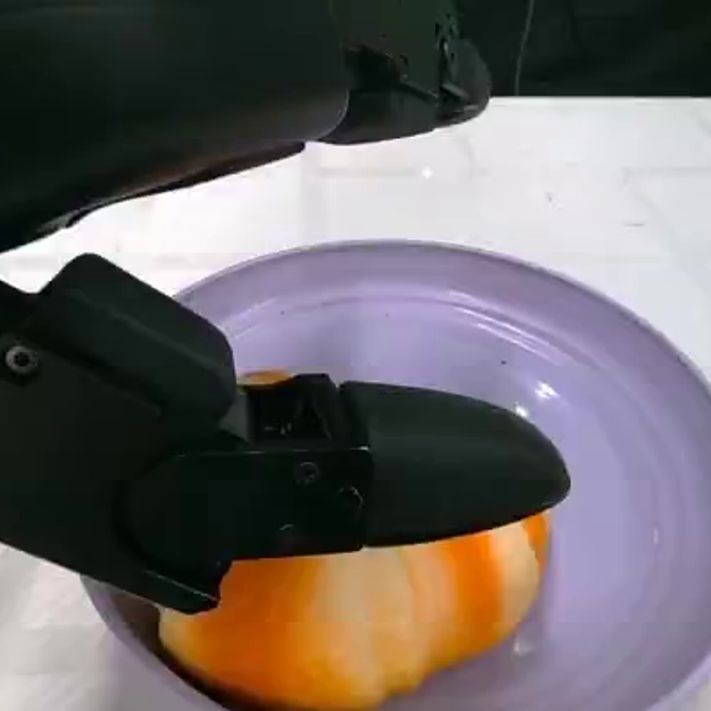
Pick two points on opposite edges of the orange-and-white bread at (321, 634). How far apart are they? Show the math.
Real size ≈ 8.3 cm
Endpoints: (175, 658), (535, 600)
Apparent size = √((535 − 175)² + (658 − 600)²) = 365 px
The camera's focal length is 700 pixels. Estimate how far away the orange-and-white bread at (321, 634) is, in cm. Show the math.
Depth = focal length × real size ÷ apparent size = 700 × 8.3 ÷ 365 = 15.9 cm
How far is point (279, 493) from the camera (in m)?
0.102
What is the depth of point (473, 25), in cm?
66.3
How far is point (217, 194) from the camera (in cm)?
38.0
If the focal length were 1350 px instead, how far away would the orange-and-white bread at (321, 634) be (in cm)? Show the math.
Depth = focal length × real size ÷ apparent size = 1350 × 8.3 ÷ 365 = 30.7 cm
